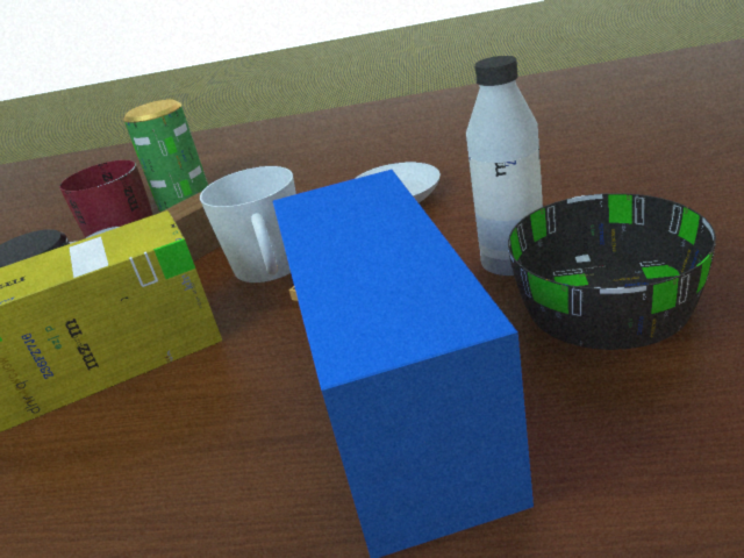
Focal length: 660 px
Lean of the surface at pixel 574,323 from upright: 12°
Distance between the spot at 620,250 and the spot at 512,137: 13.2 cm
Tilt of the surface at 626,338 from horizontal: 74°
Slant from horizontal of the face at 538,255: 77°
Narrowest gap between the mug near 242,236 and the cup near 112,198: 17.1 cm
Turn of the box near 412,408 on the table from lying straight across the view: 77°
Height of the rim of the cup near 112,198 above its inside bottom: 6.1 cm
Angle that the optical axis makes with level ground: 30°
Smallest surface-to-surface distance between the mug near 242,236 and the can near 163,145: 15.3 cm
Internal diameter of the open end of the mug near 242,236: 8.3 cm
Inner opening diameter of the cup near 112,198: 8.4 cm
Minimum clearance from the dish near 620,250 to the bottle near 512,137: 0.4 cm
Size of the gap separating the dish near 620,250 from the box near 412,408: 5.9 cm
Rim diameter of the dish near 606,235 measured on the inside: 13.3 cm
